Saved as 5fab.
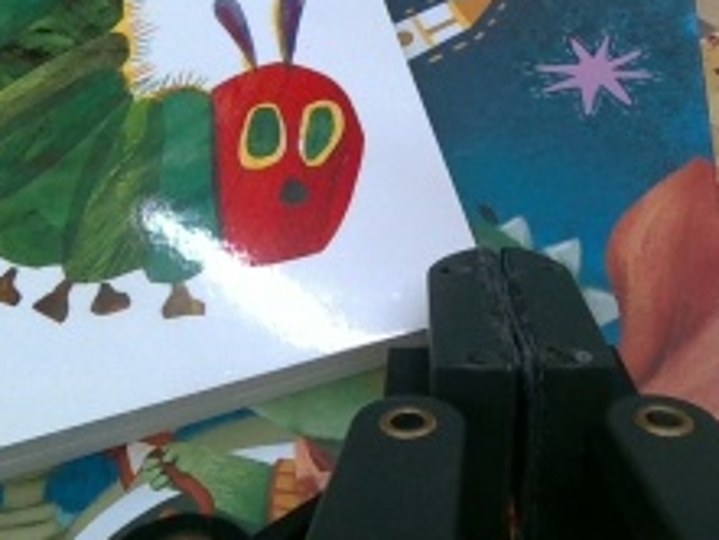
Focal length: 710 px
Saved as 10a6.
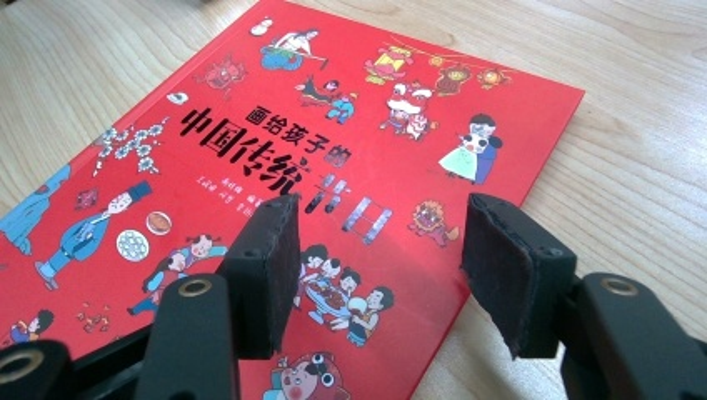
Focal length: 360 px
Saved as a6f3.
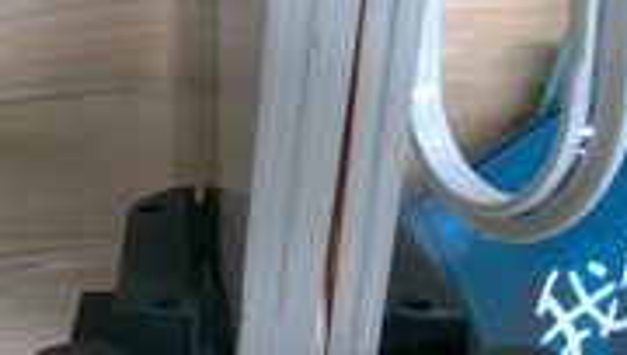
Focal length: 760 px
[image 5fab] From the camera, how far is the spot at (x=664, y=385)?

Measured from the camera, the spot at (x=664, y=385) is 104 mm away.

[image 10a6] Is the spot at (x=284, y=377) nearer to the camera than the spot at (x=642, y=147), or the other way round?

Out of the spot at (x=642, y=147) and the spot at (x=284, y=377), closest to the camera is the spot at (x=284, y=377).

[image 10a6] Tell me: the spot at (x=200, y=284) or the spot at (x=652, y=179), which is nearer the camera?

Of the two, the spot at (x=200, y=284) and the spot at (x=652, y=179), the one nearest the camera is the spot at (x=200, y=284).

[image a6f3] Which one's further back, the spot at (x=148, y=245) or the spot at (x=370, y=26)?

Of the spot at (x=148, y=245) and the spot at (x=370, y=26), the one sitting further away is the spot at (x=148, y=245).

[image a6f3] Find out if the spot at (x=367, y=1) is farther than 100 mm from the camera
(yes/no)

no

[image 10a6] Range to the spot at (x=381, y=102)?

The spot at (x=381, y=102) appears at a camera distance of 152 mm.

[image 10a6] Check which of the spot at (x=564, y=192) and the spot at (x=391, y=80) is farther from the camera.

Looking at the spot at (x=564, y=192) and the spot at (x=391, y=80), the one further back is the spot at (x=391, y=80).

